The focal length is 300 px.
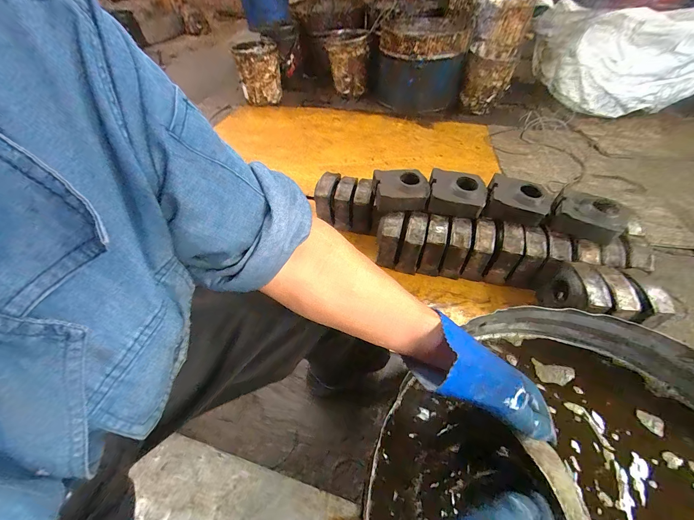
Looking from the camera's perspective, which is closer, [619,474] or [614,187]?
[619,474]

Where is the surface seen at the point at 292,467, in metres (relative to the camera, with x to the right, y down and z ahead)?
(-0.121, 0.465, 0.660)

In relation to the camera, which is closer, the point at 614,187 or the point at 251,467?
the point at 251,467

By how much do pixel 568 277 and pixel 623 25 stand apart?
1.732 m

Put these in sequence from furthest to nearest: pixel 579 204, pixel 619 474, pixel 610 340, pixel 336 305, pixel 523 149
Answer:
pixel 523 149
pixel 579 204
pixel 610 340
pixel 619 474
pixel 336 305

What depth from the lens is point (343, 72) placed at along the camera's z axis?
2.127m

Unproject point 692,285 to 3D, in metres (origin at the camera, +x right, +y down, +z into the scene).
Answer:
(1.241, 0.093, 1.063)

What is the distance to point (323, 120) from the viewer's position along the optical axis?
2.024 meters

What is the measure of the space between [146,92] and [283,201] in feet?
0.393

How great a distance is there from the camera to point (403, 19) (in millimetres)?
1978

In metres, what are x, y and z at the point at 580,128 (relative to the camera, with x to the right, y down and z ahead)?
(1.418, -0.799, 1.793)

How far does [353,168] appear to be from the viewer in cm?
161.9

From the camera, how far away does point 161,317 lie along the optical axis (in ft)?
0.755

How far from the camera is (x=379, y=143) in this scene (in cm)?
172.5

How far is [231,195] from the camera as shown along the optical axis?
0.237 metres

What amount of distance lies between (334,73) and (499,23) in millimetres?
1088

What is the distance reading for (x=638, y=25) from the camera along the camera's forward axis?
1.583 metres

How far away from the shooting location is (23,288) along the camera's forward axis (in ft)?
0.499

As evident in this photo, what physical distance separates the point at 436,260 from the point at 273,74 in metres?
1.929

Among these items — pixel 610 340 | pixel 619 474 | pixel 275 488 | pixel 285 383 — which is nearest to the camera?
pixel 619 474

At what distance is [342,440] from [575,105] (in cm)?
236.4

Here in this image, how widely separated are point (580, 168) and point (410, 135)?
925 millimetres
